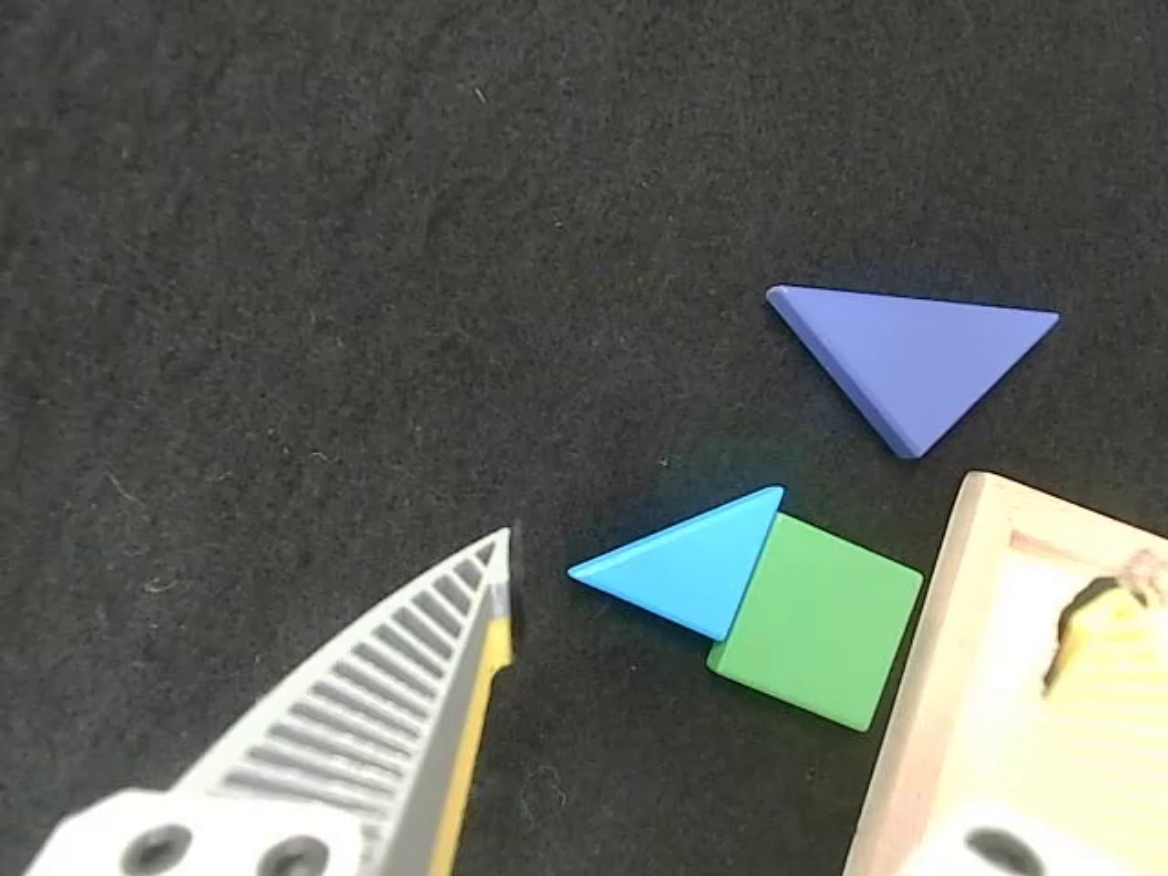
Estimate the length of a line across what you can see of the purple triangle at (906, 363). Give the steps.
Physical span ~ 3.3 cm
Edges: (897, 454), (913, 298)
Apparent span = sqrt((913 - 897)**2 + (454 - 298)**2) = 157 px
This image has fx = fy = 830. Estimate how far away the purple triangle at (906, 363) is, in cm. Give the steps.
Distance from the camera = focal length * physical span / apparent span = 830 * 3.3 / 157 = 17.4 cm
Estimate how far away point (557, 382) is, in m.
0.170
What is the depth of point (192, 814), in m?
0.073
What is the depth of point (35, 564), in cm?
15.4
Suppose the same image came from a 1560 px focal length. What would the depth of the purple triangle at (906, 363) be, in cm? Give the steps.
Distance from the camera = focal length * physical span / apparent span = 1560 * 3.3 / 157 = 32.8 cm
